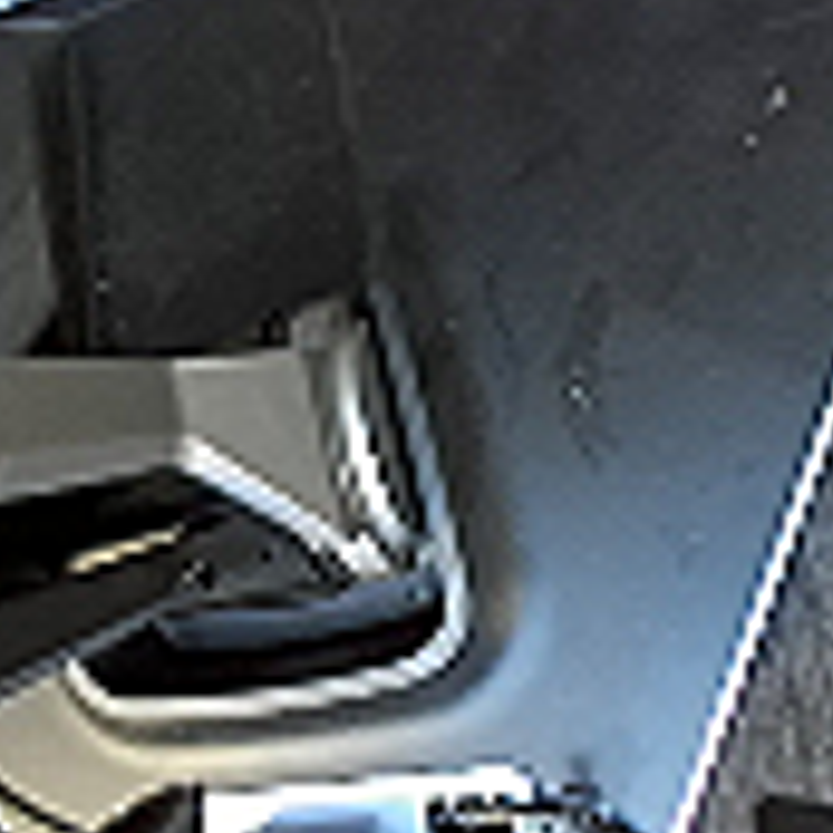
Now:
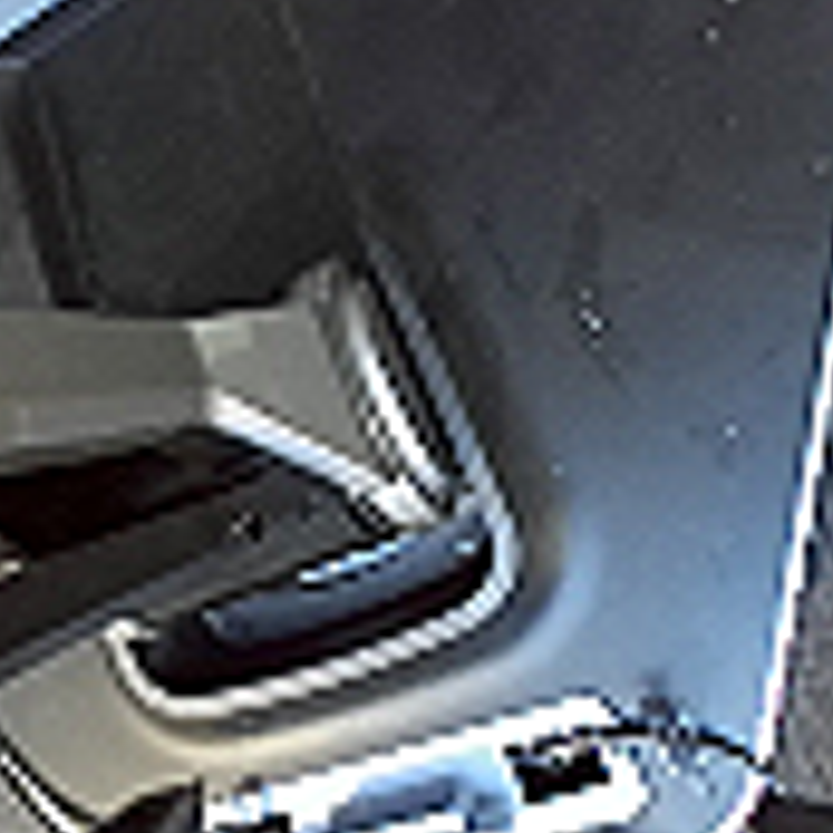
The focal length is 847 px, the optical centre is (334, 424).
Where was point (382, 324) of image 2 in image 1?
[372, 371]
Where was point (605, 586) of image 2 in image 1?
[548, 663]
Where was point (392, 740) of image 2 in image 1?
[320, 774]
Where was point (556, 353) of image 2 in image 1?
[540, 424]
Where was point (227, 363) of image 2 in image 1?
[206, 408]
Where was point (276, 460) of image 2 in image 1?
[241, 508]
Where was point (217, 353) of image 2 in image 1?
[198, 396]
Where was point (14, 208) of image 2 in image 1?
[30, 178]
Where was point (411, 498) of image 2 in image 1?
[372, 554]
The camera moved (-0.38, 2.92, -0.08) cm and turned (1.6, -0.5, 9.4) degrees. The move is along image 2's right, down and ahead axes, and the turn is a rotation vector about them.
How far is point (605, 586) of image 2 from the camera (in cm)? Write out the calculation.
In image 1: (548, 663)
Lens distortion: small
Corrected for the turn = (548, 663) rotated by (-1.6, 0.5, -9.4) degrees = (596, 650)
Disparity in y = 650 − 586 = 64 px
Pixels from centre = 650 − 424 = 226 px
Depth = (focal length × move down − pixels from centre × move ahead) ÷ disparity = (847 × 2.92 − 226 × (-0.08)) ÷ 64 = (2473.24 − (-18.08)) ÷ 64 = 2491.32 ÷ 64 = 38.9 cm
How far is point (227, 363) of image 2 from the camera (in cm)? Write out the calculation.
In image 1: (206, 408)
Lens distortion: small
Corrected for the turn = (206, 408) rotated by (-1.6, 0.5, -9.4) degrees = (215, 452)
Disparity in y = 452 − 363 = 89 px
Pixels from centre = 452 − 424 = 28 px
Depth = (focal length × move down − pixels from centre × move ahead) ÷ disparity = (847 × 2.92 − 28 × (-0.08)) ÷ 89 = (2473.24 − (-2.24)) ÷ 89 = 2475.48 ÷ 89 = 27.8 cm
